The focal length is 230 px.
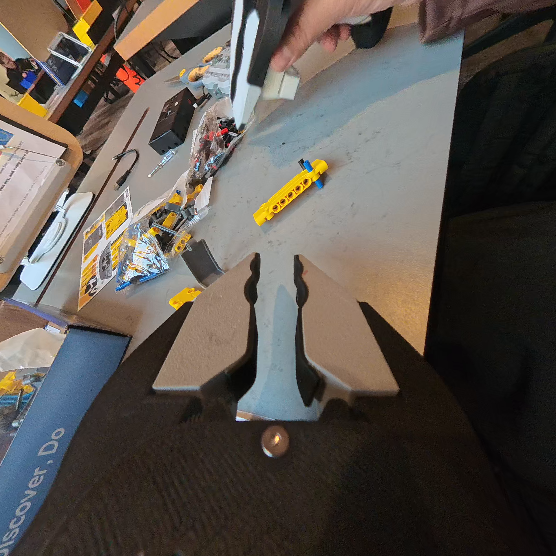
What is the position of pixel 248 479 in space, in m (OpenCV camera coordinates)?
(-0.006, 0.038, 0.044)

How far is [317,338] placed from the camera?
79mm

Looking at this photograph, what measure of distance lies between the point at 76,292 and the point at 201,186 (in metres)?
0.266

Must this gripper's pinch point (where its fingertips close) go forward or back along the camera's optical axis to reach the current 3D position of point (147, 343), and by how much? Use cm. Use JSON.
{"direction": "back", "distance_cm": 7.6}

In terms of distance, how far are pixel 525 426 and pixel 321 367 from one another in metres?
0.212

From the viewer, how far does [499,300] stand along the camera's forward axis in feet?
0.644

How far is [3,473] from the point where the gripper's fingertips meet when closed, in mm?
260

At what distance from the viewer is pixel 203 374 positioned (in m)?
0.067

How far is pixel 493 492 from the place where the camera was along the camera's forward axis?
46 millimetres

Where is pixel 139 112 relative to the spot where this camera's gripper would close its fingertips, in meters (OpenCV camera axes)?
(-0.334, -0.385, 0.412)

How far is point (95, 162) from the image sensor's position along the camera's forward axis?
592 mm

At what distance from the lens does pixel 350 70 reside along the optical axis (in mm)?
233

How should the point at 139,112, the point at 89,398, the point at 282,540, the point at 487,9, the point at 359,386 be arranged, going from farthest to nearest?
1. the point at 139,112
2. the point at 89,398
3. the point at 487,9
4. the point at 359,386
5. the point at 282,540

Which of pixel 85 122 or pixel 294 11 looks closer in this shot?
pixel 294 11

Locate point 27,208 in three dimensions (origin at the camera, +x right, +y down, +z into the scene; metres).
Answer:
(-0.405, -0.112, 0.377)

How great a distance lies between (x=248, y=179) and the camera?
250 millimetres

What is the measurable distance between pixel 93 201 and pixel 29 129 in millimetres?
137

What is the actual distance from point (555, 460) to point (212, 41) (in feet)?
2.525

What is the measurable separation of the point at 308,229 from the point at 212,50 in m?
0.527

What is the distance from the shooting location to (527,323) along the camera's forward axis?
0.592 ft

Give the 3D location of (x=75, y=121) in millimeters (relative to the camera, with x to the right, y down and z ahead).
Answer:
(-1242, -957, 1429)

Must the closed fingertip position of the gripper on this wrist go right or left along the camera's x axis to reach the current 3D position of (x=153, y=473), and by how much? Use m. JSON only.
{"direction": "left", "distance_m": 0.024}

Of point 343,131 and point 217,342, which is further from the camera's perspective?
point 343,131

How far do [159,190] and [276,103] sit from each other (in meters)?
0.203

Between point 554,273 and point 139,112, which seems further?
point 139,112

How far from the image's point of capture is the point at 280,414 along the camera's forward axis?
145 millimetres

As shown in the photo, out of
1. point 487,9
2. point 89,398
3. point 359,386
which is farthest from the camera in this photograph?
point 89,398
